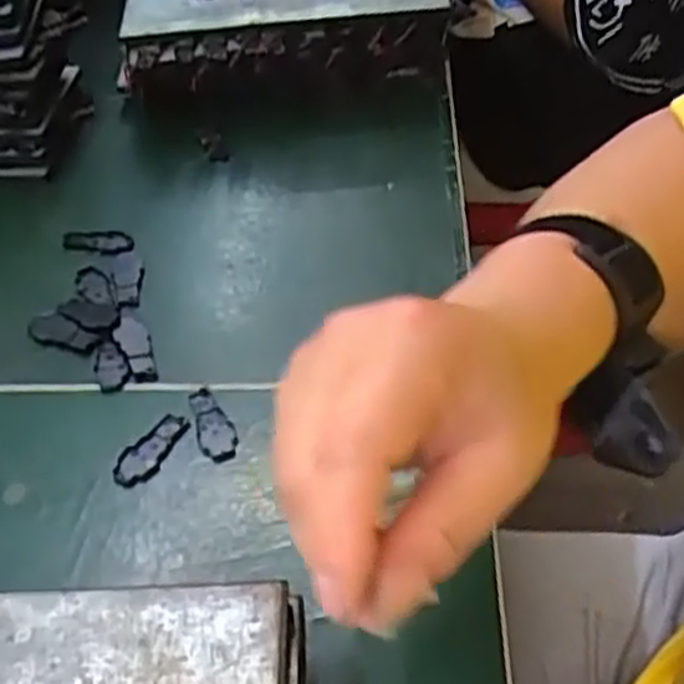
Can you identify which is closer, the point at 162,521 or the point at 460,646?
the point at 460,646

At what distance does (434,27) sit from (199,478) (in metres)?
0.318

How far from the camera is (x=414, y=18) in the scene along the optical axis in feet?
1.733

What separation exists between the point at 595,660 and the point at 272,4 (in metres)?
0.424

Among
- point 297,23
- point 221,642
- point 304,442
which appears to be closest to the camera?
point 304,442

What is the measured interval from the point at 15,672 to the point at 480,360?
0.545 feet

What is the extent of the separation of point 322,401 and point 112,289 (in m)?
0.253

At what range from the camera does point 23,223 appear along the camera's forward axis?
0.504 metres

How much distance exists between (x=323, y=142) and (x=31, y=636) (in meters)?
0.356

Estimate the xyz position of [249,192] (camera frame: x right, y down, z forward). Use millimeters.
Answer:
(-53, -86, 514)

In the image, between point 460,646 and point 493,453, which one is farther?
point 460,646

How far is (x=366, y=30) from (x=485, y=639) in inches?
14.20

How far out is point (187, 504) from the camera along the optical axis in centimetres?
36.2

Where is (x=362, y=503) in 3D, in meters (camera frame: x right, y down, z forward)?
(0.005, 0.038, 0.214)

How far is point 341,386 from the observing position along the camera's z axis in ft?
0.758

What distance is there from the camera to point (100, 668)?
0.265 m

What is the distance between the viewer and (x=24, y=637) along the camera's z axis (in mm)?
275

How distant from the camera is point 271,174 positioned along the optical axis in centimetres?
52.5

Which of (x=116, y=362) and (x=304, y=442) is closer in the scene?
(x=304, y=442)

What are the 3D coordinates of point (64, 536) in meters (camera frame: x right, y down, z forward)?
(-0.112, 0.078, 0.360)

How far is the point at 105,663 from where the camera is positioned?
0.875ft

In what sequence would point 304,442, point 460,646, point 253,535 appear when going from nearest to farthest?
point 304,442
point 460,646
point 253,535

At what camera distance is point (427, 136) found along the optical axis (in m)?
0.547
